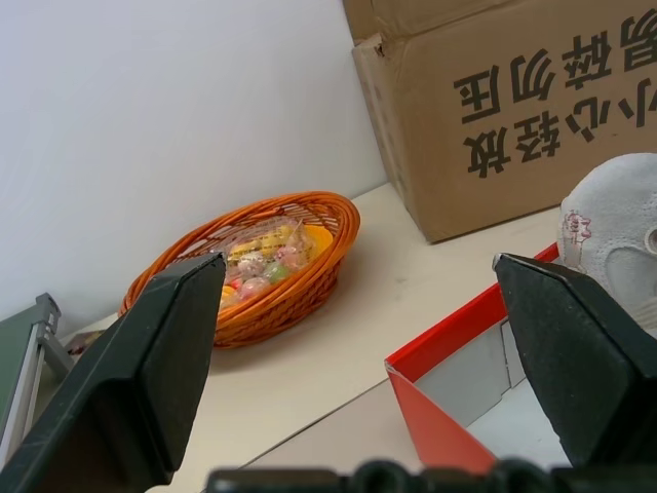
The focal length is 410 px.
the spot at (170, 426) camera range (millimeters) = 70
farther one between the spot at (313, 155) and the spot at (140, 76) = spot at (313, 155)
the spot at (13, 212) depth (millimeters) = 521
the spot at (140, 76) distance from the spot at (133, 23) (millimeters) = 65
